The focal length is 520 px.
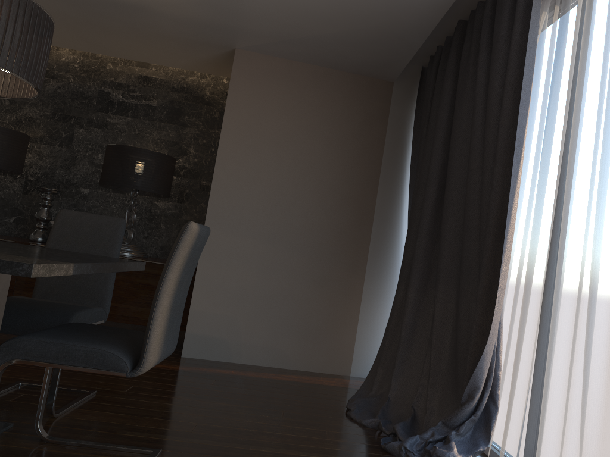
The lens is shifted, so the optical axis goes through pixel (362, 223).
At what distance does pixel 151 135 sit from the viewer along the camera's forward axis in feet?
16.7

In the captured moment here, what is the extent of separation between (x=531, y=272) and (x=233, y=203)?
8.26 feet

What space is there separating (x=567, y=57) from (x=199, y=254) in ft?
6.49

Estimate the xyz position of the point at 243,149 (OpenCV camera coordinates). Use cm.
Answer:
(-96, -60, 423)

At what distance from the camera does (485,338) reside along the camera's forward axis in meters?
2.66

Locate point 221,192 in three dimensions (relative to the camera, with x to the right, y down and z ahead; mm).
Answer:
(-1127, -246, 4180)

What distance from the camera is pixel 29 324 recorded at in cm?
235

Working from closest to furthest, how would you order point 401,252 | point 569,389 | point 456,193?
point 569,389 → point 456,193 → point 401,252

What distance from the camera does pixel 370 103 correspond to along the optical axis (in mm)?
4447

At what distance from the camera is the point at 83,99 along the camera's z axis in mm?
5055

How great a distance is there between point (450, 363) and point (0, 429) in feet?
7.12

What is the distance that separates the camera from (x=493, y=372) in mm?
2621

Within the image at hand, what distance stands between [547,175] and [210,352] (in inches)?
114

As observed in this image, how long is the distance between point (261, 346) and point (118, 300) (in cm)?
124

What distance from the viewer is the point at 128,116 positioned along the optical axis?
5090 millimetres

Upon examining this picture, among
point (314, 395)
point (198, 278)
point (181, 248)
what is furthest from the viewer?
point (198, 278)

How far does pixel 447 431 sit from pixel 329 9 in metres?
2.62

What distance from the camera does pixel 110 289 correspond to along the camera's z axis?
2854 mm

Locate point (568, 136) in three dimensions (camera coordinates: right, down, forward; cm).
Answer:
(97, -41, 246)

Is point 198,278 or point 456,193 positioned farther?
point 198,278

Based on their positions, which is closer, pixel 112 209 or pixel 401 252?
pixel 401 252

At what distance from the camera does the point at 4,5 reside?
74.6 inches

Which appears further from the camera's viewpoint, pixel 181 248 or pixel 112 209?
pixel 112 209
